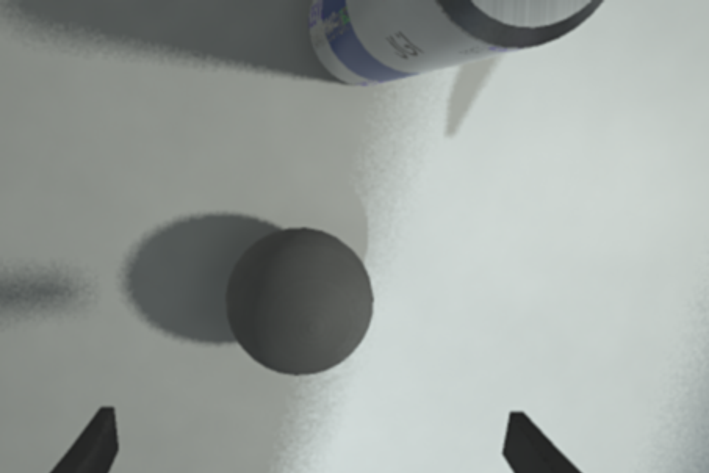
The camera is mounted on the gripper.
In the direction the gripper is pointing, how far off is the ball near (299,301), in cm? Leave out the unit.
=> 7
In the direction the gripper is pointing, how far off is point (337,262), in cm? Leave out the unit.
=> 8
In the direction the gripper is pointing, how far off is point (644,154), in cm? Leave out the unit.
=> 16
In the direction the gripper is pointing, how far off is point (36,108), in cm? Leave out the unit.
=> 12
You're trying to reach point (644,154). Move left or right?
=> right
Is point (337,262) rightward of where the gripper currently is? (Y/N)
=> Y
